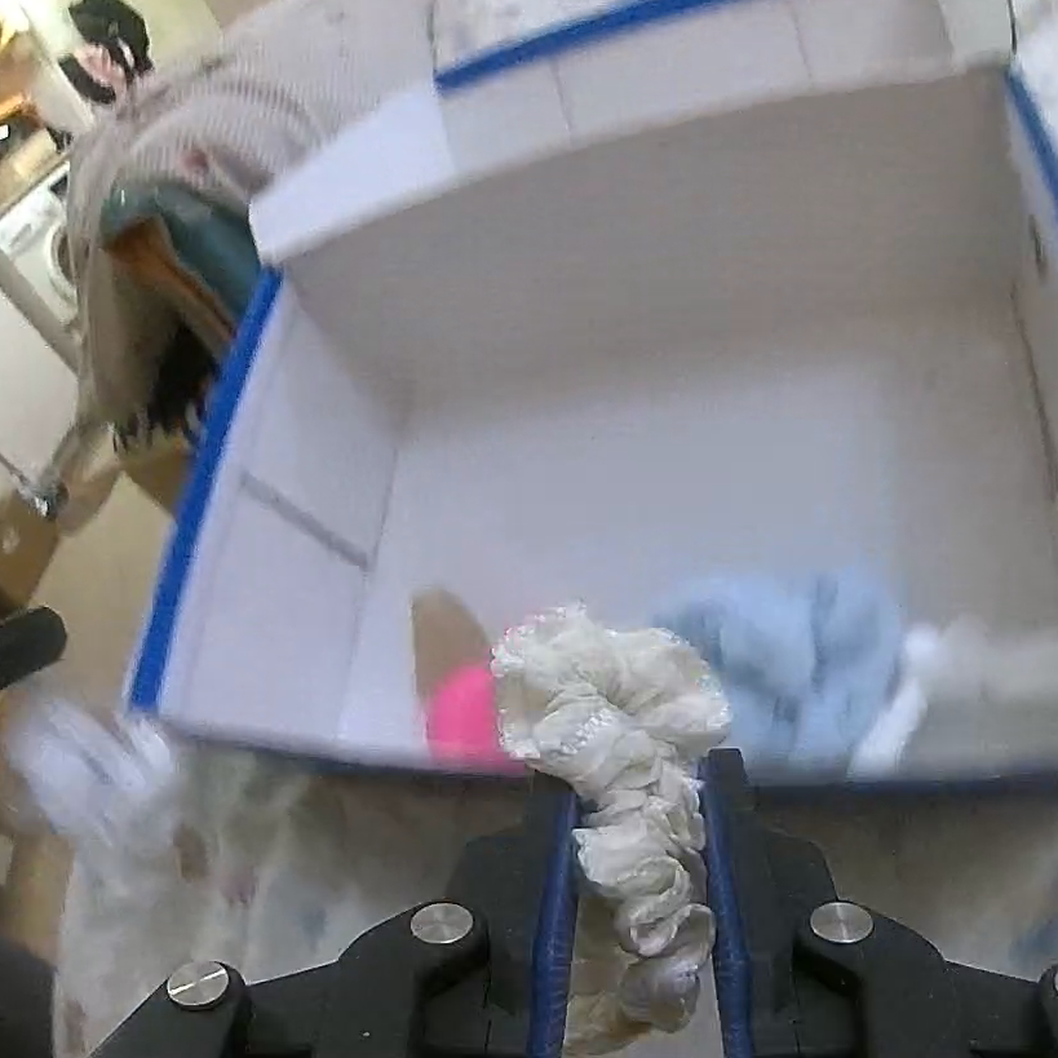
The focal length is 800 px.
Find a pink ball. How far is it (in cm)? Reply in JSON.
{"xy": [465, 705], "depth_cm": 29.0}
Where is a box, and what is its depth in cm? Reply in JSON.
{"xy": [730, 274], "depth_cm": 32.8}
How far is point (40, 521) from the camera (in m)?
1.773
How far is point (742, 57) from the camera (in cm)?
41.6
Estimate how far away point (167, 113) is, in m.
0.538
